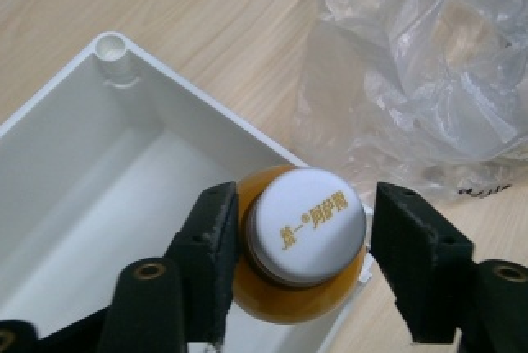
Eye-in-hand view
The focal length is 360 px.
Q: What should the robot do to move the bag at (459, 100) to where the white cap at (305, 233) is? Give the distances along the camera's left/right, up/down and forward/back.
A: Left 0.109 meters, down 0.066 meters, back 0.135 meters
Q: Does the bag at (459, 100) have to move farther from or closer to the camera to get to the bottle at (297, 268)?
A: Closer
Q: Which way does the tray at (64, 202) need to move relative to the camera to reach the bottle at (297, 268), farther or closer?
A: Closer
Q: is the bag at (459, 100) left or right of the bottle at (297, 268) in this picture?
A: Right
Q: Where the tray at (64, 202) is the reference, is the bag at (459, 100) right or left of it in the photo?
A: Right
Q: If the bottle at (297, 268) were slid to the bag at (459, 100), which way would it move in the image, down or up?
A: Up
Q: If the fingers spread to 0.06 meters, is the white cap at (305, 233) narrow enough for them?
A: Yes
